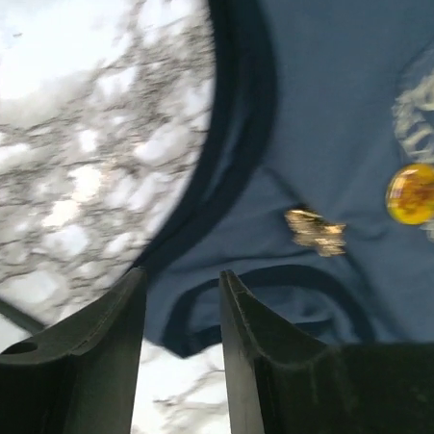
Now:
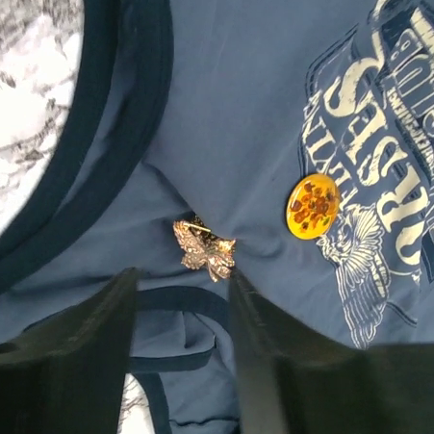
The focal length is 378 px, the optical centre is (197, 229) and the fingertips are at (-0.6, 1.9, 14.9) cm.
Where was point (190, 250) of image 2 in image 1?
[302, 235]
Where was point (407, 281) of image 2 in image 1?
out of view
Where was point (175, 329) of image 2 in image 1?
[294, 301]
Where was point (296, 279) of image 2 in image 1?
[406, 260]
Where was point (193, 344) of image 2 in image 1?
[311, 315]
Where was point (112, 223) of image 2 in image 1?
[239, 214]
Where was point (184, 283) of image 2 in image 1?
[299, 262]
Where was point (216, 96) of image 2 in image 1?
[315, 108]
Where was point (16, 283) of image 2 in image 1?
[173, 263]
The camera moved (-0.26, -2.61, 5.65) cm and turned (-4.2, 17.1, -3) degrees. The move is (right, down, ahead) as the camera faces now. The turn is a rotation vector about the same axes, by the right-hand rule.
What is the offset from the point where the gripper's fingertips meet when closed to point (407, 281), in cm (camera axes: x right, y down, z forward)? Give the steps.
In image 1: out of view, so can't triangulate
Depth ~ 29.7 cm
Right of the camera = (x - centre x) * depth / focal length = (407 - 197) * 29.7 / 378 = 16.5 cm
Down from the camera = (y - centre y) * depth / focal length = (281 - 229) * 29.7 / 378 = 4.1 cm
Offset = (right, down, depth) - fingertips = (16.5, 4.1, 29.7) - (-0.6, 1.9, 14.9) = (17.1, 2.2, 14.8) cm
Is that point where the fingertips would close? no
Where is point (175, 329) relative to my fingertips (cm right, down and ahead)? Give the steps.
In image 1: (294, 301)
Lens distortion: small
With the camera's turn undone = (294, 301) rotated by (4.2, -17.1, 3) degrees = (176, 273)
Parallax in y = 273 - 329 = -56 px
Pixels from centre = 273 - 229 = 44 px
Depth = (focal length * move down - pixels from centre * move ahead) / parallax = (378 * (-2.61) - 44 * 5.65) / (-56) = (-986.58 - 248.6) / (-56) = -1235.18 / (-56) = 22.1 cm
Right of the camera = (x - centre x) * depth / focal length = (175 - 197) * 22.1 / 378 = -1.3 cm
Down from the camera = (y - centre y) * depth / focal length = (329 - 229) * 22.1 / 378 = 5.8 cm
Offset = (right, down, depth) - fingertips = (-1.3, 5.8, 22.1) - (-0.6, 1.9, 14.9) = (-0.7, 3.9, 7.2) cm
Is that point where the fingertips would close? no
